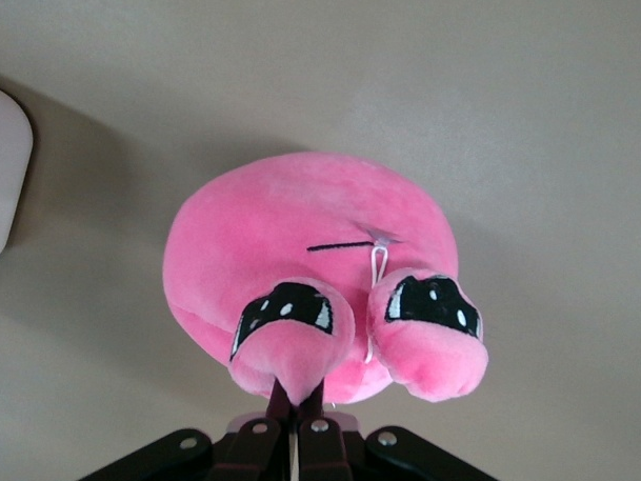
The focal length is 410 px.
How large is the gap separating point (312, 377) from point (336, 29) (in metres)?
0.351

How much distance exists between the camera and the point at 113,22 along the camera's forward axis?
40.1 centimetres

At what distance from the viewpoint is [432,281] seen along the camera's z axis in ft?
0.584

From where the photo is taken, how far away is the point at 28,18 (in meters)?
0.404

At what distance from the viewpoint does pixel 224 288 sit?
208 mm

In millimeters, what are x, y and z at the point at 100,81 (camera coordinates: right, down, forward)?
(-223, -161, 414)

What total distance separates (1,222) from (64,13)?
0.219 meters

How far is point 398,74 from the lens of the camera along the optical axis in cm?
39.5

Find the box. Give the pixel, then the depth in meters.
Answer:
(3,169), 0.388 meters

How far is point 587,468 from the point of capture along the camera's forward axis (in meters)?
0.476

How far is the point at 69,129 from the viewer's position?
0.427m

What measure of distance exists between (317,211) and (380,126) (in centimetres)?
22.2

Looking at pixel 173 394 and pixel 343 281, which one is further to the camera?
pixel 173 394

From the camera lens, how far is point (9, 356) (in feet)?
1.611

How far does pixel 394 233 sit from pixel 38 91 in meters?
0.416

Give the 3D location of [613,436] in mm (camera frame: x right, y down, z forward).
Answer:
(343, 230, 465)

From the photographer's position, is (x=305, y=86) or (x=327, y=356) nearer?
(x=327, y=356)
